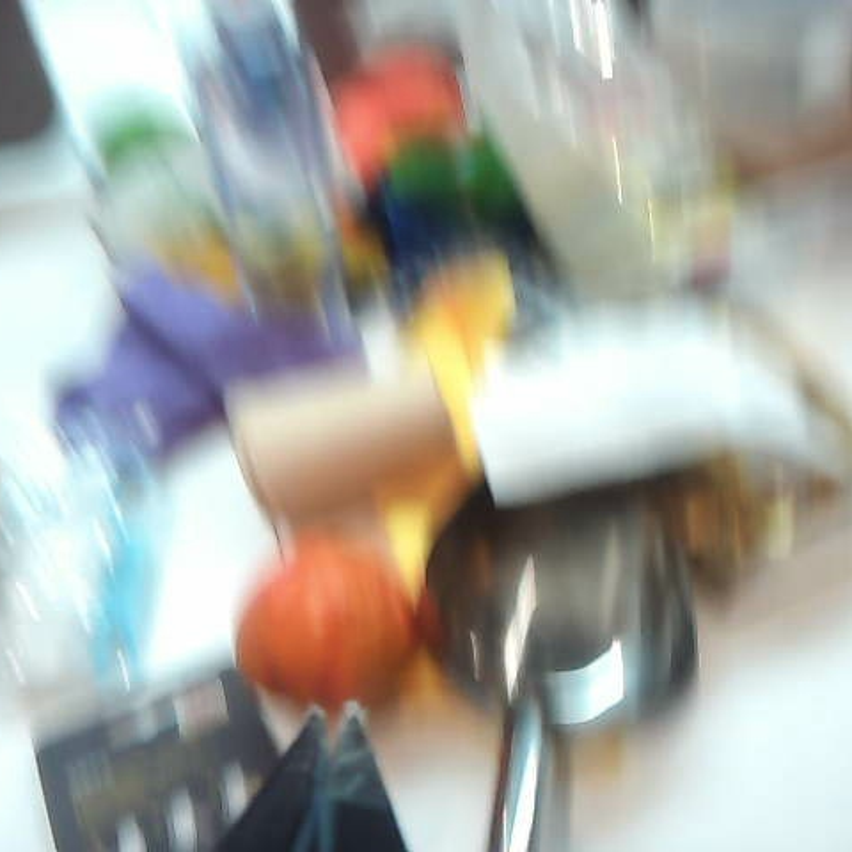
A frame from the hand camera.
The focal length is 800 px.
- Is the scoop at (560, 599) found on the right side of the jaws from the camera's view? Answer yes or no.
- Yes.
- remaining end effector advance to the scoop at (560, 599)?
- About 20.6 cm.
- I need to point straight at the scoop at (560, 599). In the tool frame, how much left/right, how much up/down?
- Right: 7.0 cm, down: 15.5 cm.
